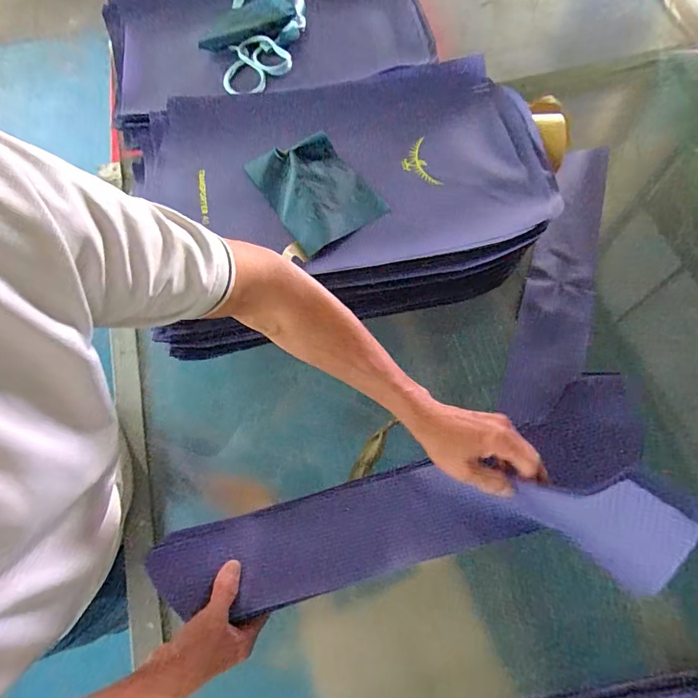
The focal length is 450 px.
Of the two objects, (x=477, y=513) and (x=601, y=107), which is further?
(x=601, y=107)

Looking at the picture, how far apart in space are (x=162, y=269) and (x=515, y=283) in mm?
505

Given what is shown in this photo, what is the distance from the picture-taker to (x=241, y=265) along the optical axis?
0.387m

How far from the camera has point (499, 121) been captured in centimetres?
65.9

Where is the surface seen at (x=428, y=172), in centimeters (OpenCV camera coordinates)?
(11.4, -25.3, 64.0)

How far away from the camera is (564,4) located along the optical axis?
83.0 cm

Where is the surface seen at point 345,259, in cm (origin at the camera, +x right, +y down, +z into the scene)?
(-0.4, -11.6, 58.0)

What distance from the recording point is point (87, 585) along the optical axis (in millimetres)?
385

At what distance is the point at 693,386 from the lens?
0.695 m

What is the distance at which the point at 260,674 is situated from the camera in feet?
2.200

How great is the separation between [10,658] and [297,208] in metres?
0.533

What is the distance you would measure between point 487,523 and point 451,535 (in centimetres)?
4.2

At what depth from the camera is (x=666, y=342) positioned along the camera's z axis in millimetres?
710

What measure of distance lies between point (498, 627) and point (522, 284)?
509mm

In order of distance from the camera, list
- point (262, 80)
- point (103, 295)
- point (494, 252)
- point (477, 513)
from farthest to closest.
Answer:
point (262, 80) > point (494, 252) > point (477, 513) > point (103, 295)

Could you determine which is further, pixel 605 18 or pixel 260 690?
pixel 605 18

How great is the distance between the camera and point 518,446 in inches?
17.33

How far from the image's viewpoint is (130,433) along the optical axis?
1.912 ft

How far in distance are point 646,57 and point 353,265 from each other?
712 millimetres

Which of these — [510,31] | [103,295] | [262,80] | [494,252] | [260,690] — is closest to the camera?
[103,295]

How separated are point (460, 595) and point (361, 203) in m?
0.618

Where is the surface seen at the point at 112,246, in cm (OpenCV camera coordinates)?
(-13.8, -6.0, 26.1)

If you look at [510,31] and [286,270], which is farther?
[510,31]
